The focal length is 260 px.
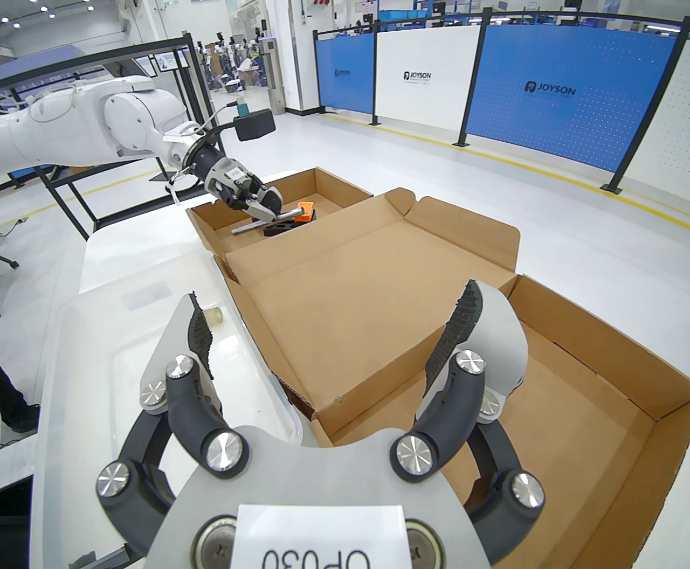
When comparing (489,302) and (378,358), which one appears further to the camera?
(378,358)

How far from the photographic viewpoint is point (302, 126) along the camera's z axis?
3880mm

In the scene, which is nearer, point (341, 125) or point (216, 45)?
point (341, 125)

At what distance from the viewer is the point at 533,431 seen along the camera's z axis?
253 millimetres

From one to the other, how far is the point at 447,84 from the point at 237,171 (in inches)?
129.82

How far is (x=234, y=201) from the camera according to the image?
417 millimetres

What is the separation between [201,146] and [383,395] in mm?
430

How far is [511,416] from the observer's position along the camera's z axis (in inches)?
10.44

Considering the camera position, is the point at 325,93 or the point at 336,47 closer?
the point at 336,47

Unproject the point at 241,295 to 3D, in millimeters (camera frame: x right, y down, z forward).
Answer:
(-109, 21, 325)

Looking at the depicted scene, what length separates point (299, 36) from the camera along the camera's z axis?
3.827 metres

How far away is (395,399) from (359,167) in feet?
8.652

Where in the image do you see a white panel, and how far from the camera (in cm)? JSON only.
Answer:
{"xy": [426, 81], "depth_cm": 285.0}

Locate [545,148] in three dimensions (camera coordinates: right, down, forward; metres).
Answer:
(2.009, -1.208, 2.250)

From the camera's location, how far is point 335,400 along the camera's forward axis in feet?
0.772

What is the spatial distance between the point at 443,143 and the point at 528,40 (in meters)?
1.119

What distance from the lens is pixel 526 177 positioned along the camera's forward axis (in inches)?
85.26

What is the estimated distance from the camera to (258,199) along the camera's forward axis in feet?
1.499
